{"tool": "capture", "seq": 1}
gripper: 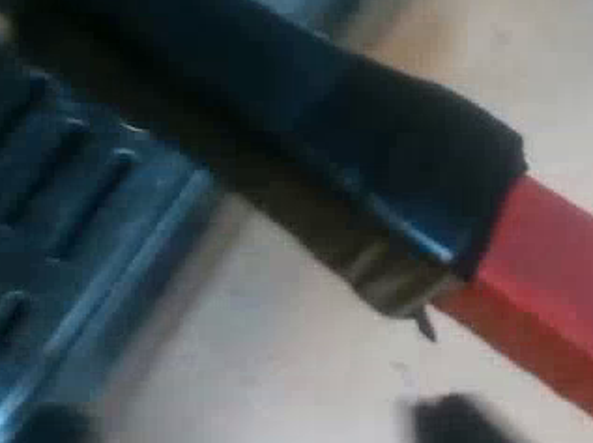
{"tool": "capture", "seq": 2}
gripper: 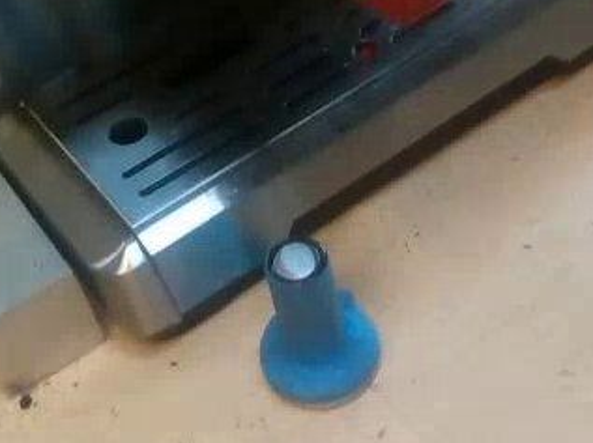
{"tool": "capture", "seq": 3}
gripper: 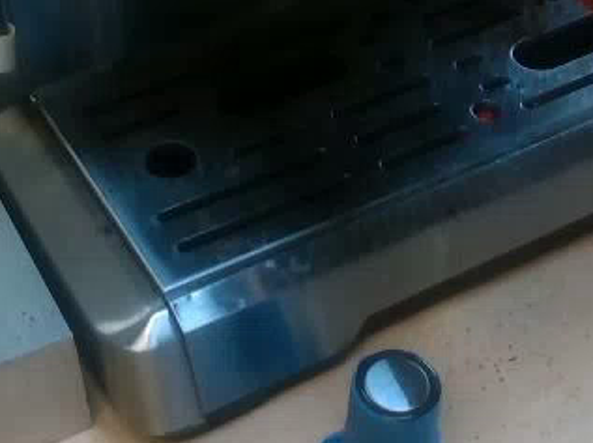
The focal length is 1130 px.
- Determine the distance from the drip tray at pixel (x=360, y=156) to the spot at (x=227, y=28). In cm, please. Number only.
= 8.9
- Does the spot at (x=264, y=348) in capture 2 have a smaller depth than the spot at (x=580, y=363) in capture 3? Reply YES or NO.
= NO.
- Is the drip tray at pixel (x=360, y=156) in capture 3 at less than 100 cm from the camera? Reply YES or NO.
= YES.
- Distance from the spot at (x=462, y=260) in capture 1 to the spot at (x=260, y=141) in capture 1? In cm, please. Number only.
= 3.2
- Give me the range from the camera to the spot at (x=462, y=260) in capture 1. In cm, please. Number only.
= 15.4
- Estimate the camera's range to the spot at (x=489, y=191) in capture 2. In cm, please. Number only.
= 53.1
